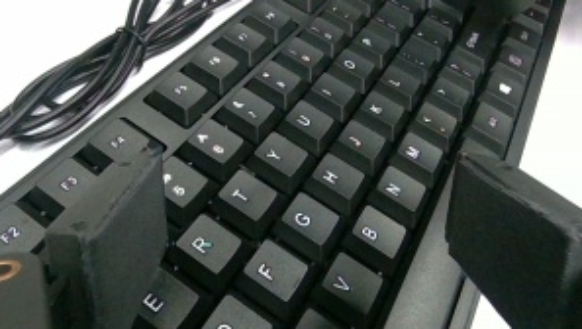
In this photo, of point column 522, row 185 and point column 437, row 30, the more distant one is point column 437, row 30.
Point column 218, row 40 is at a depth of 6.5 inches.
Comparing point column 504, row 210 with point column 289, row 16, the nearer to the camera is point column 504, row 210.
